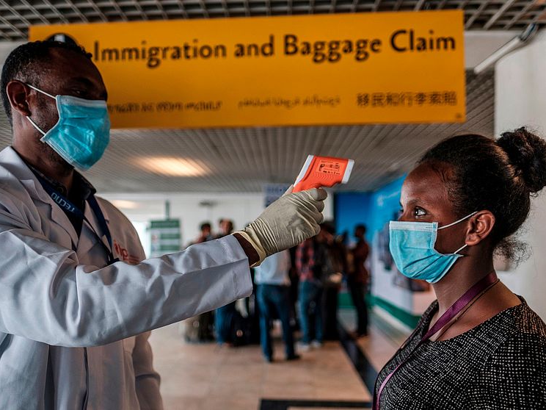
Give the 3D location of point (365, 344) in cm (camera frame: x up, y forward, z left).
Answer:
(-219, 783, -145)

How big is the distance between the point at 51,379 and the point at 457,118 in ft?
6.65

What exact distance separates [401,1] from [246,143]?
462 cm

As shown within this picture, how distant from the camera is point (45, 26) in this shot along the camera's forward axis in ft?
7.79

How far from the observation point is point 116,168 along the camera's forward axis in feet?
29.3

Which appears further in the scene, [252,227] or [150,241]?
[150,241]

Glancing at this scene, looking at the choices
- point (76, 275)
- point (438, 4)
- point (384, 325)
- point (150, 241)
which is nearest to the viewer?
point (76, 275)

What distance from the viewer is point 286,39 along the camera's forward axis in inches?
94.6

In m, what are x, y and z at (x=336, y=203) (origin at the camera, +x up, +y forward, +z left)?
(0.06, 15.36, -1.95)

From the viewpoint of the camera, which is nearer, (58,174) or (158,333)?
(58,174)

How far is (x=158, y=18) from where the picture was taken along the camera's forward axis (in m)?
2.55

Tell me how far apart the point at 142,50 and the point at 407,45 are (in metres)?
1.29

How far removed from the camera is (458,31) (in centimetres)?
238

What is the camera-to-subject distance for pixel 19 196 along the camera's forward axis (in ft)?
4.36

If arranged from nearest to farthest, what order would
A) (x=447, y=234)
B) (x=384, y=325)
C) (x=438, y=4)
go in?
(x=447, y=234) → (x=438, y=4) → (x=384, y=325)

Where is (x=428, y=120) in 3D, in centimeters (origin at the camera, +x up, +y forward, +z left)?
(40, 238, -73)

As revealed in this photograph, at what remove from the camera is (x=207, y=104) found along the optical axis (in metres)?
2.42

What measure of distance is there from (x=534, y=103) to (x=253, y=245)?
210 centimetres

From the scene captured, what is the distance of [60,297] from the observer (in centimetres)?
102

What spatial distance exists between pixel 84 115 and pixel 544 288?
7.61 feet

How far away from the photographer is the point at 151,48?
7.94 ft

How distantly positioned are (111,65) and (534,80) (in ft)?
7.12

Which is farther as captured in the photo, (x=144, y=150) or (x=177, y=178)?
(x=177, y=178)
